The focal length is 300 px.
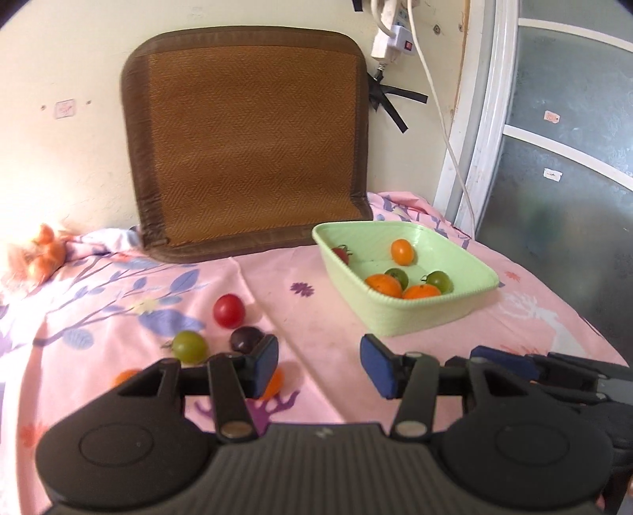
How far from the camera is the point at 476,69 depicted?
479 millimetres

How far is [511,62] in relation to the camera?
40.6 cm

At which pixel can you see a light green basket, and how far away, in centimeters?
(415, 317), 24.3 centimeters

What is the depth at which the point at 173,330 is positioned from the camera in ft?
0.752

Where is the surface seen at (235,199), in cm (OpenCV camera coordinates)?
(-13.3, -11.0, 42.4)

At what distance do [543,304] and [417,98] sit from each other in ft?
1.480

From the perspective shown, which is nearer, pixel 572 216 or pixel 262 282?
pixel 262 282

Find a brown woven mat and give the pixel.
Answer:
[249,158]

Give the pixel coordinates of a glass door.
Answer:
(561, 158)

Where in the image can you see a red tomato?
(341, 254)

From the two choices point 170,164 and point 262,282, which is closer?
point 262,282

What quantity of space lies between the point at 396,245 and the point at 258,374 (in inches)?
12.14

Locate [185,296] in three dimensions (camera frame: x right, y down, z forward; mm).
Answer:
(-139, 24, 273)

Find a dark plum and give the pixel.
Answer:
(246, 340)

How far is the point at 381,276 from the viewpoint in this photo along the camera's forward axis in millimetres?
283

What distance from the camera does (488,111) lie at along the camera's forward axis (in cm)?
50.4

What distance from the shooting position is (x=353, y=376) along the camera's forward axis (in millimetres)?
217

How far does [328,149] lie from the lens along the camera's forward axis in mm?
450

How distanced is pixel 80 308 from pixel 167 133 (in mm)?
249

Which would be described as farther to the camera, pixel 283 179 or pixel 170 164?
pixel 283 179

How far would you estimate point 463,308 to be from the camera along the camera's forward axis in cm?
27.4

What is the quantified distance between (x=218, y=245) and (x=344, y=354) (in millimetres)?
231
